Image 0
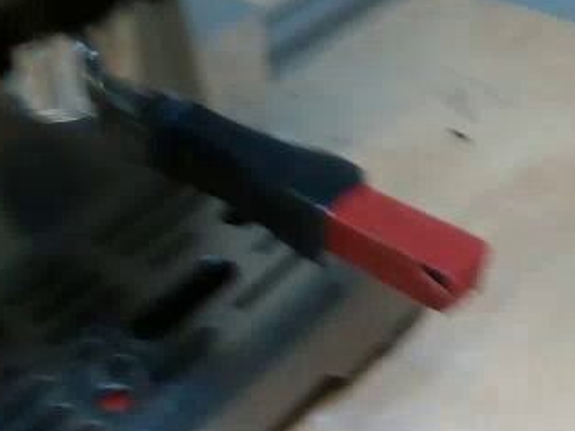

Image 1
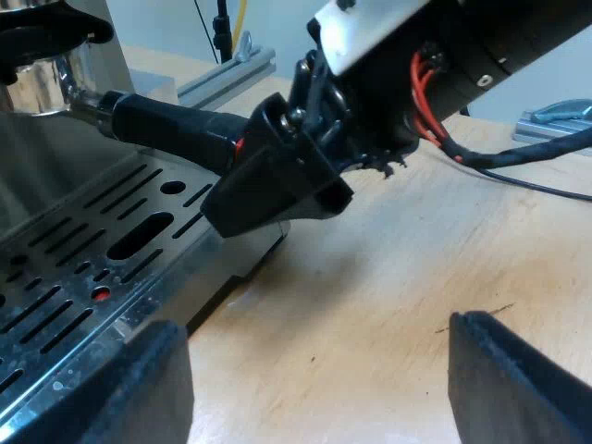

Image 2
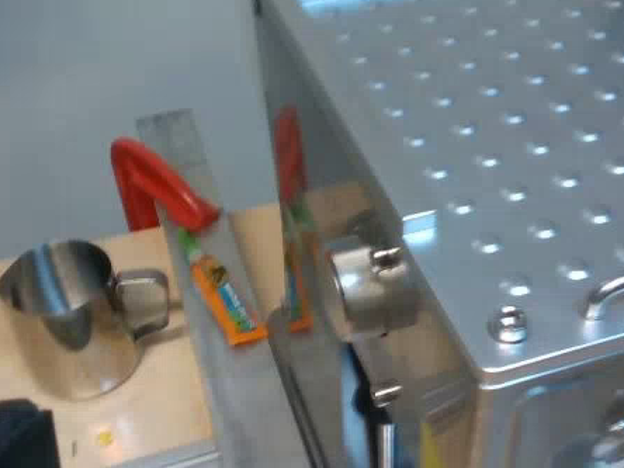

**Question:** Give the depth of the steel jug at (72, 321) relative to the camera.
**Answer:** Estimated at 22.1in.

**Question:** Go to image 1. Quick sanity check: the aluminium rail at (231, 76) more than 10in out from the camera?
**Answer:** Yes

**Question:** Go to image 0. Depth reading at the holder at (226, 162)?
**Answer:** 13.8in or so.

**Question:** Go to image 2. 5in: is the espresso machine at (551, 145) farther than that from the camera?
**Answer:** Yes

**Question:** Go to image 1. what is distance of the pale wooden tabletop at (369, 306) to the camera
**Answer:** Roughly 15.7in from the viewpoint.

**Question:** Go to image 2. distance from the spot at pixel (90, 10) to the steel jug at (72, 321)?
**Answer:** 27.3in

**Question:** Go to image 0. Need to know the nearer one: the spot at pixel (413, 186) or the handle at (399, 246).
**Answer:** The handle at (399, 246) is closest.

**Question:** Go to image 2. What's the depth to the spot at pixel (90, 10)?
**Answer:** 45.1in, roughly.

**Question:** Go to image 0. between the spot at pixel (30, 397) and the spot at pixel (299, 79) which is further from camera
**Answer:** The spot at pixel (299, 79) is more distant.

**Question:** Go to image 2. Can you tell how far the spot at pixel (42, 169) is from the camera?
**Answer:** Its depth is about 50.1in.

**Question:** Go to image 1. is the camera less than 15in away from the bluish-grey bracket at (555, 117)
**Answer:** No

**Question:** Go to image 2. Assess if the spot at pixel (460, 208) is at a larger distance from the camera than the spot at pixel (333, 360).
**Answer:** No

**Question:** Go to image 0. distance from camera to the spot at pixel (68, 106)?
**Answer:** 14.8in, roughly.

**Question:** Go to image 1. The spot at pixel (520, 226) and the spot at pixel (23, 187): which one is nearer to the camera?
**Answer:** Going with the spot at pixel (23, 187).

